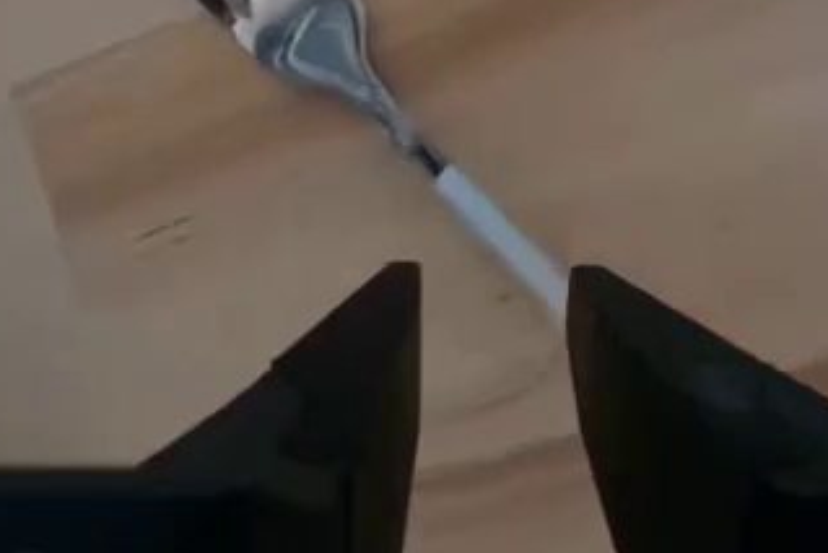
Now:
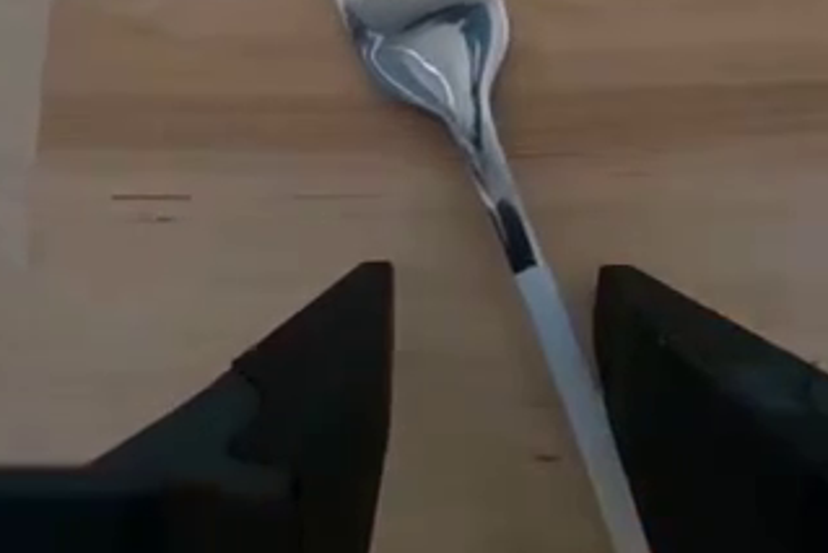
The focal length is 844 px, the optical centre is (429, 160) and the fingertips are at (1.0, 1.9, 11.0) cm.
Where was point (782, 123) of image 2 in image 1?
out of view
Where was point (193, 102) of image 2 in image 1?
[160, 147]
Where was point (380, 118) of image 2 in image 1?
[301, 107]
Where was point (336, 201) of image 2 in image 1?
[292, 180]
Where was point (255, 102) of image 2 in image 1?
[205, 130]
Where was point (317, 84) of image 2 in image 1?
[243, 99]
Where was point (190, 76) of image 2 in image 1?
[149, 129]
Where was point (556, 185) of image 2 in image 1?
[440, 103]
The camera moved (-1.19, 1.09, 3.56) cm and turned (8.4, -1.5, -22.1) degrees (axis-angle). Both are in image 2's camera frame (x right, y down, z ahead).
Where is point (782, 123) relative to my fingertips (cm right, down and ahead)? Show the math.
Match in image 1: out of view, so can't triangulate
Estimated depth ≈ 11.2 cm
Right of the camera = (x - centre x) · depth / focal length = (782 - 429) · 11.2 / 844 = 4.7 cm
Down from the camera = (y - centre y) · depth / focal length = (123 - 160) · 11.2 / 844 = -0.5 cm
Offset = (right, down, depth) - fingertips = (4.7, -0.5, 11.2) - (1.0, 1.9, 11.0) = (3.7, -2.4, 0.2) cm
Between the fingers? no
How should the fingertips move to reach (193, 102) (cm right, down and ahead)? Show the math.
Match in image 1: (160, 147)
Lens distortion: small
With the camera's turn undone = (160, 147) rotated by (-8.4, 1.5, 22.1) degrees = (185, 172)
Disparity in y = 172 - 102 = 70 px
Pixels from centre = 172 - 160 = 12 px
Depth = (focal length · move down - pixels from centre · move ahead) / disparity = (844 · 1.09 - 12 · 3.56) / 70 = (919.96 - 42.72) / 70 = 877.24 / 70 = 12.5 cm
Right of the camera = (x - centre x) · depth / focal length = (193 - 429) · 12.5 / 844 = -3.5 cm
Down from the camera = (y - centre y) · depth / focal length = (102 - 160) · 12.5 / 844 = -0.9 cm
Offset = (right, down, depth) - fingertips = (-3.5, -0.9, 12.5) - (1.0, 1.9, 11.0) = (-4.5, -2.8, 1.5) cm
Between the fingers? no
